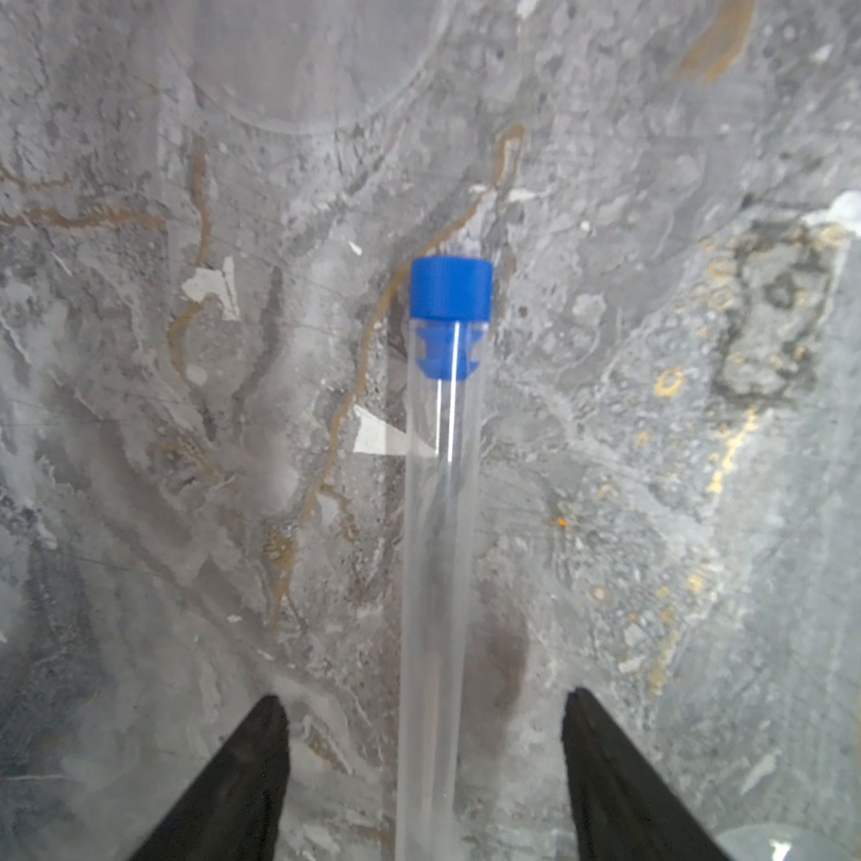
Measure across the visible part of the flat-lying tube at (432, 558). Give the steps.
True span ≈ 1.6 cm
Opposite edges: (403, 556), (471, 561)
Span in the image = sqrt((471 - 403)^2 + (561 - 556)^2) = 68 px
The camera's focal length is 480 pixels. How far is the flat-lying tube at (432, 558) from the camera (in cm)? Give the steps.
Distance from the camera = focal length * true span / span in the image = 480 * 1.6 / 68 = 11.3 cm
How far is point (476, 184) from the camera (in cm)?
9.3
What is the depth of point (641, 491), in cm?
10.1
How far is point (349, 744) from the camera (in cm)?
12.7
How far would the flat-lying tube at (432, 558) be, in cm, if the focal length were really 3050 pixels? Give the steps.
Distance from the camera = focal length * true span / span in the image = 3050 * 1.6 / 68 = 71.8 cm
